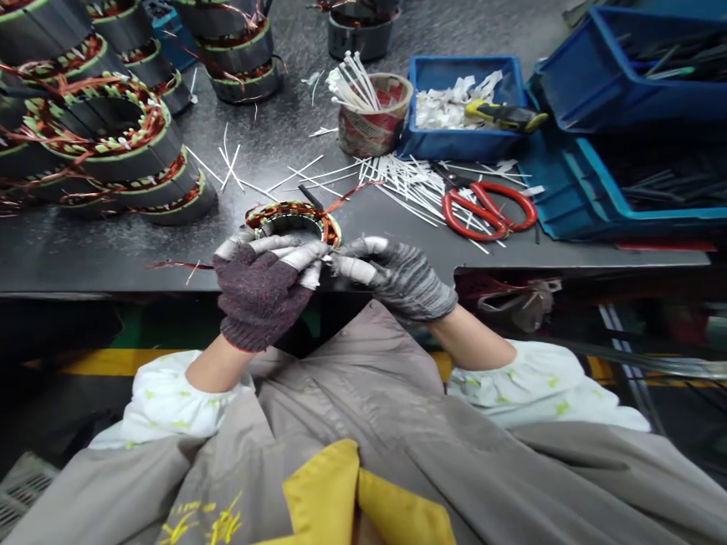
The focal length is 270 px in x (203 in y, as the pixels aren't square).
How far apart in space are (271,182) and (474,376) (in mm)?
410

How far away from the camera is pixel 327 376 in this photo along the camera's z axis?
1.122ft

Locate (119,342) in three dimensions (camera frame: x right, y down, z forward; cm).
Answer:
(-96.9, 38.6, 87.9)

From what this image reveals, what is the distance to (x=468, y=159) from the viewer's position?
43.7cm

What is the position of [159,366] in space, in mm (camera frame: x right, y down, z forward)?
(-224, 142, 256)

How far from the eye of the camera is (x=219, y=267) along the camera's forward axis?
8.97 inches

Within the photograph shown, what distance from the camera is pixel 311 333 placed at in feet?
1.960

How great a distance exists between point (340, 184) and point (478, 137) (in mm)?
187

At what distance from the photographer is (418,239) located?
1.261 ft

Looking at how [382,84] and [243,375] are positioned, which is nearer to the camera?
[243,375]

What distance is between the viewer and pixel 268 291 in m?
0.210

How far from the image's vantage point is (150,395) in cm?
21.9

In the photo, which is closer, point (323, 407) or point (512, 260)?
point (323, 407)

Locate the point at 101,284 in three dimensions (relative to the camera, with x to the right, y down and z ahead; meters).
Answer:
(-0.351, 0.024, 0.284)

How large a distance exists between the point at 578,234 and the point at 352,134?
1.069 ft

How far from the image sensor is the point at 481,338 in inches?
12.08

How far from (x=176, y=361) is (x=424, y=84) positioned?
64.9 cm

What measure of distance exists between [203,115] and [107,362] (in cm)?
120.6

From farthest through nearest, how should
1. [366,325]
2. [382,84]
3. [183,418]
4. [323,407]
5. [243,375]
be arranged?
1. [366,325]
2. [382,84]
3. [243,375]
4. [323,407]
5. [183,418]

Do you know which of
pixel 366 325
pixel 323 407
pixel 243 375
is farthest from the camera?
pixel 366 325

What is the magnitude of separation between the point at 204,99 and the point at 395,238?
0.478 meters

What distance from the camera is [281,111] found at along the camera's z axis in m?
0.422

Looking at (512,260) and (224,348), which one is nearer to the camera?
(224,348)
